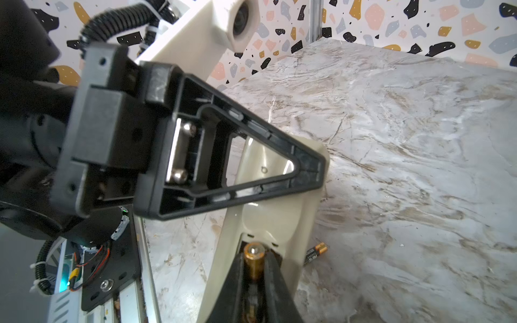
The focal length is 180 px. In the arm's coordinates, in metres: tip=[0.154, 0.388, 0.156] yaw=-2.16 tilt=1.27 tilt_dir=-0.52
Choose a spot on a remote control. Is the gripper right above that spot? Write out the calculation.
Remote control: at (268, 224)
Spot straight below the gripper: (252, 263)
Offset right in the image: about 0.011 m
Offset up in the image: about 0.014 m
Image right, in the arm's axes = (cos(yaw), sin(yaw)) = (cos(-2.16), sin(-2.16)) = (-0.556, -0.831)
Image up, in the arm's axes = (-sin(yaw), cos(yaw)) = (0.831, -0.556)
Move = offset right * image right + offset up * image up = 0.011 * (-0.556, -0.831) + 0.014 * (0.831, -0.556) = (0.006, -0.017) m
Goal = tip + move = (0.154, 0.388) + (0.006, -0.017) = (0.160, 0.371) m
Length of the move = sqrt(0.006^2 + (-0.017)^2) = 0.018 m
Lined up (within 0.02 m)? 0.018 < 0.02, so yes
